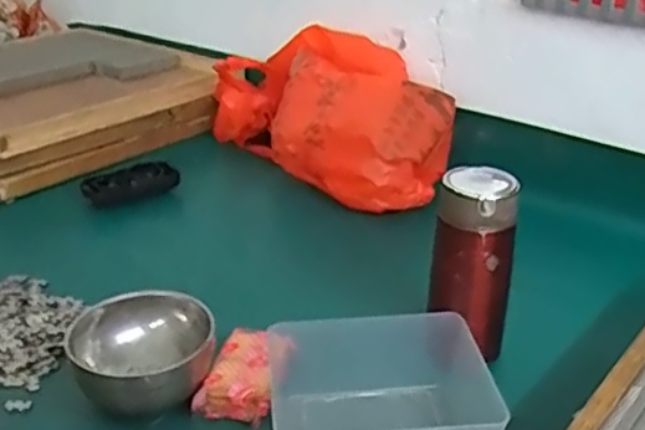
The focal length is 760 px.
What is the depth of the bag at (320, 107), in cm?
95.9
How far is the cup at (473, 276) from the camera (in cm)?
61.6
